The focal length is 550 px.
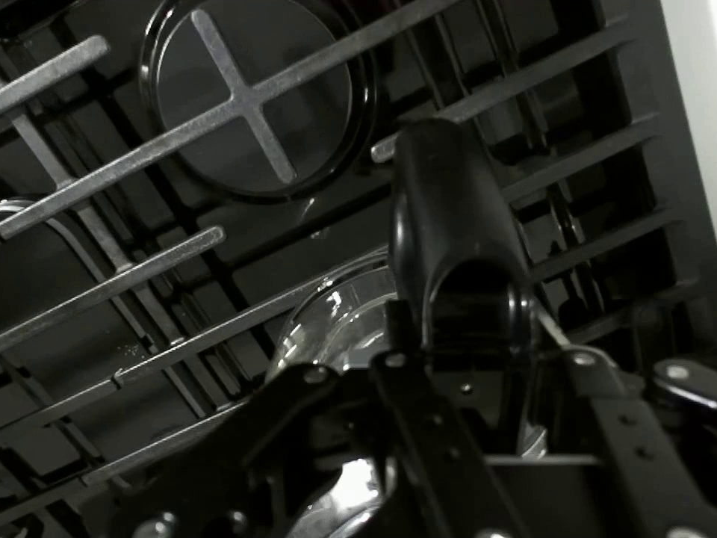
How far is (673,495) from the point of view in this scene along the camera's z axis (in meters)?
0.08

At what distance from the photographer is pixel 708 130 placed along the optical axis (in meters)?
0.32

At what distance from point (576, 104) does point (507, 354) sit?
21.9 cm

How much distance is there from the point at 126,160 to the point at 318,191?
0.11 metres

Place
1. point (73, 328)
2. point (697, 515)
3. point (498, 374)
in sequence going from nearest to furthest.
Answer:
point (697, 515) < point (498, 374) < point (73, 328)

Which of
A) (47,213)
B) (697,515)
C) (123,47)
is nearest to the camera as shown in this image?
(697,515)

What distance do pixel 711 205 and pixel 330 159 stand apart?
0.24m

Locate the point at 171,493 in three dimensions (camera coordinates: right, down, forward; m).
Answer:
(-0.030, 0.035, 0.086)

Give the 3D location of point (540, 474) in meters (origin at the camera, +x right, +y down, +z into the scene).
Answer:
(0.031, 0.035, 0.092)

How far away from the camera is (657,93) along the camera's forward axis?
0.919 feet

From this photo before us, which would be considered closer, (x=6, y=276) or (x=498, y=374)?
(x=498, y=374)

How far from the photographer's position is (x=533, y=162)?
324mm

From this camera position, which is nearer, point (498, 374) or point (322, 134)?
point (498, 374)

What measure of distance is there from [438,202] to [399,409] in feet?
0.26

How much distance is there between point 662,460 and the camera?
8.6 cm

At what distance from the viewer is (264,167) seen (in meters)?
0.31

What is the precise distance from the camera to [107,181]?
273 millimetres

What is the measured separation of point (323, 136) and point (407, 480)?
0.25m

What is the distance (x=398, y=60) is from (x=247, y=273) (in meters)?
0.16

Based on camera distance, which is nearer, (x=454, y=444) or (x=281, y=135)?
(x=454, y=444)

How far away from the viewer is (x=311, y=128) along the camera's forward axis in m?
0.31

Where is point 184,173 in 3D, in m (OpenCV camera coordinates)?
(-0.105, -0.058, 0.332)

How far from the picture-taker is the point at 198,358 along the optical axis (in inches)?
12.63
